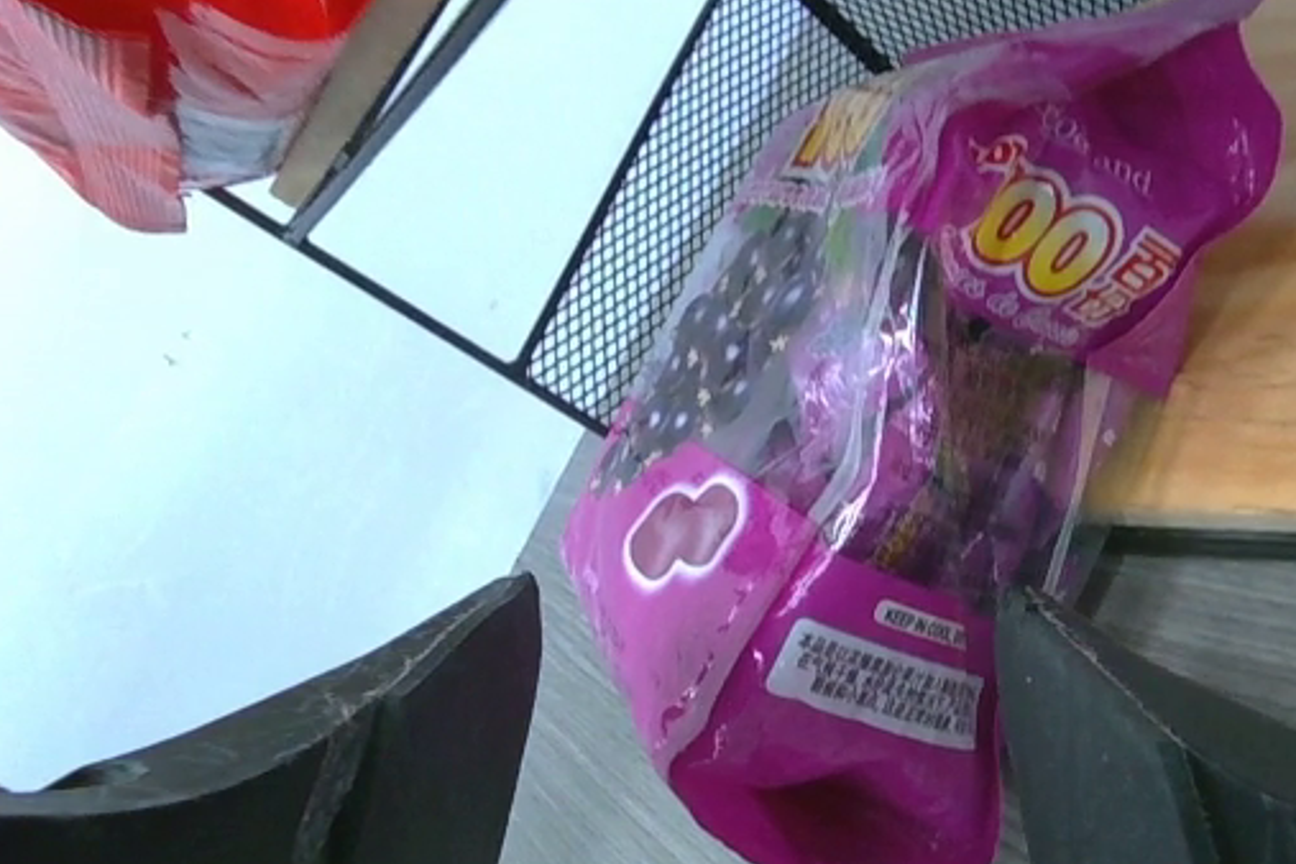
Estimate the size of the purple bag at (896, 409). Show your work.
Physical size ≈ 14.4 cm
Opposite edges: (720, 838), (1052, 29)
Size in the image = √((1052 - 720)² + (838 - 29)²) = 874 px
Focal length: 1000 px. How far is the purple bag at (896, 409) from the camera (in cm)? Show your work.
Distance from the camera = focal length · physical size / size in the image = 1000 · 14.4 / 874 = 16.5 cm
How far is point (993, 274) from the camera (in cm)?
16.3
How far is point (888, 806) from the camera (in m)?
0.171
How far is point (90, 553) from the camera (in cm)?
45.0
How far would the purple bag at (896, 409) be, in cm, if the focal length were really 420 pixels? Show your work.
Distance from the camera = focal length · physical size / size in the image = 420 · 14.4 / 874 = 6.9 cm
